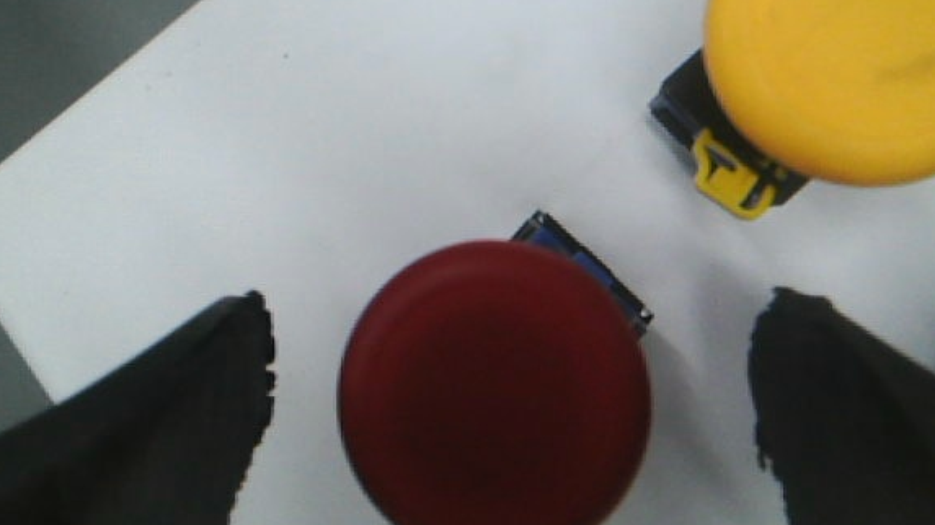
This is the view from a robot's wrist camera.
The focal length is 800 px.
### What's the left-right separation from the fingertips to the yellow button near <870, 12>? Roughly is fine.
Right: 4 cm.

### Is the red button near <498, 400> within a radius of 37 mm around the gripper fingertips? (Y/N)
Y.

